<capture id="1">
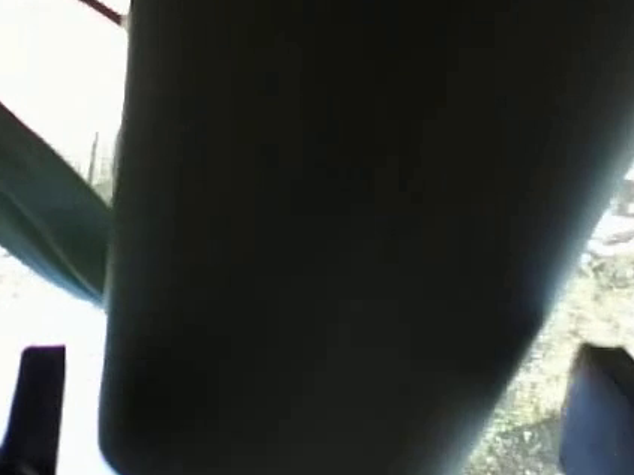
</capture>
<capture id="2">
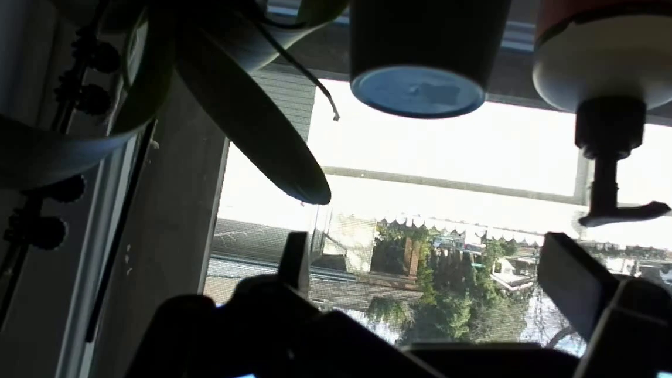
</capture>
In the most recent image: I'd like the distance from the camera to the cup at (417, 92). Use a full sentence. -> The distance between the lens and the cup at (417, 92) is 168 mm.
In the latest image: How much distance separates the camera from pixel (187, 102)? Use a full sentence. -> From the lens, pixel (187, 102) is about 286 mm away.
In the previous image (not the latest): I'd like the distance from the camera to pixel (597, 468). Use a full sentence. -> In camera coordinates, pixel (597, 468) has a depth of 163 mm.
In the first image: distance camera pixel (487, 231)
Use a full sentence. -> The distance from the camera to pixel (487, 231) is 128 mm.
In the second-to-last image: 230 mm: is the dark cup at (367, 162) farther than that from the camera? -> no
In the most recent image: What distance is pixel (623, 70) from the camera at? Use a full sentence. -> Judging by eye, pixel (623, 70) is 174 mm from the camera.
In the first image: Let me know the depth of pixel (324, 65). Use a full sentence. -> Along the camera's viewing axis, pixel (324, 65) is 118 mm out.
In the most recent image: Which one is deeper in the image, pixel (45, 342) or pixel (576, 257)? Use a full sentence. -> As for pixel (576, 257) and pixel (45, 342), the farther away is pixel (45, 342).
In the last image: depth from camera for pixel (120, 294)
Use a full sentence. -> The range from the camera to pixel (120, 294) is 268 mm.
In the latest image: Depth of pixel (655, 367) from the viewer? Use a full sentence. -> Measured from the camera, pixel (655, 367) is 78 mm away.
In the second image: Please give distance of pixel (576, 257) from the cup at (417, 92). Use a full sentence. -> As the crow flies, pixel (576, 257) to the cup at (417, 92) is 82 mm.
